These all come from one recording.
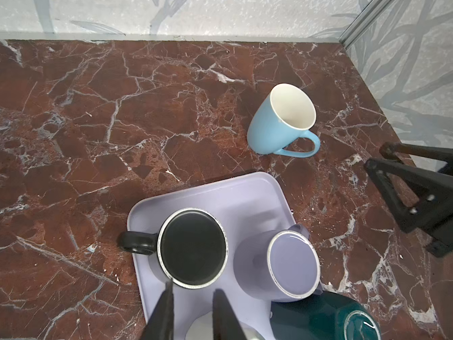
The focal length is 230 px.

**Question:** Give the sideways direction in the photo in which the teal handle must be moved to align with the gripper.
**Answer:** left

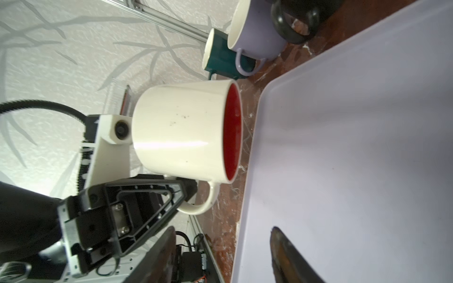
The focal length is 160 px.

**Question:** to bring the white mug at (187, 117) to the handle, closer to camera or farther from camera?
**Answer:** farther

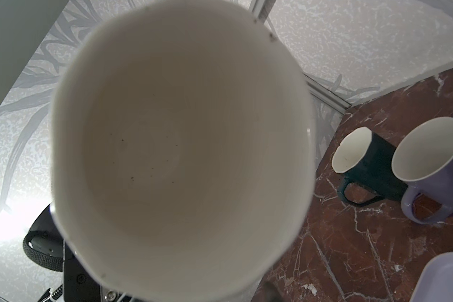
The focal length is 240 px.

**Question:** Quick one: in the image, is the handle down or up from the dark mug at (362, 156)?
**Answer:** down

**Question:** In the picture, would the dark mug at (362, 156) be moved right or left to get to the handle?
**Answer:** right

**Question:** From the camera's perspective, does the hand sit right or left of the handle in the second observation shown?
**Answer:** left

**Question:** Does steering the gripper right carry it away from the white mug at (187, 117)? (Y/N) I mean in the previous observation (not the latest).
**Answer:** Y

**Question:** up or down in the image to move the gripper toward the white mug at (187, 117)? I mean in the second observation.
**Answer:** up

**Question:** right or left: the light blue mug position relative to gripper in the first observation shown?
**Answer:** right

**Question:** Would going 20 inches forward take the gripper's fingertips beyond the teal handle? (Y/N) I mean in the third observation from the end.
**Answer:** Y

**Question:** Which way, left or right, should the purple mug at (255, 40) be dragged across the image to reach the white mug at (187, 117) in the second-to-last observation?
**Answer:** left

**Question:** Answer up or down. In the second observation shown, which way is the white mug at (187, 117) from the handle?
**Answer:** down

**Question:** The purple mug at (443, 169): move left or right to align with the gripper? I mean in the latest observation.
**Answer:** left

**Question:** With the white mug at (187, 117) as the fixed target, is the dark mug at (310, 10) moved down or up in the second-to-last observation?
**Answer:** down

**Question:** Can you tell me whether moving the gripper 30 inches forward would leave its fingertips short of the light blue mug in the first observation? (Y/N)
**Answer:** N

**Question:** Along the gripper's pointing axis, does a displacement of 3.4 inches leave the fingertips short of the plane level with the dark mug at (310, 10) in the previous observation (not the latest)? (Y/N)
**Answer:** Y

